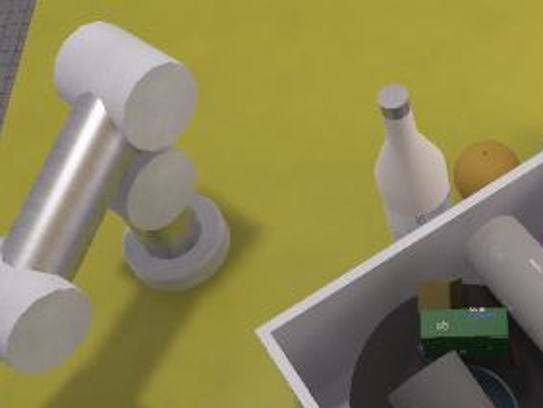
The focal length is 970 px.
Prompt: The spot at (188, 134) and the spot at (167, 176): which one is nearer to the camera?
Response: the spot at (167, 176)

Prompt: Tell me how far into the scene the cube @ (439, 294) sits, measured from the camera. Give it in centimeters.
Response: 96.3 centimeters

Prompt: Guess how far the spot at (165, 283) is from the lens. Give it in centimeters.
Response: 122.0 centimeters

Prompt: How far into the scene is the spot at (95, 362), counting from the camera? Give it in centimeters.
Response: 121.0 centimeters

Prompt: I'd like the distance from the camera to the spot at (468, 219). Give it in centimeters.
Response: 101.0 centimeters

Prompt: Camera distance of the spot at (12, 339)? Give it in centimeters.
Response: 96.0 centimeters

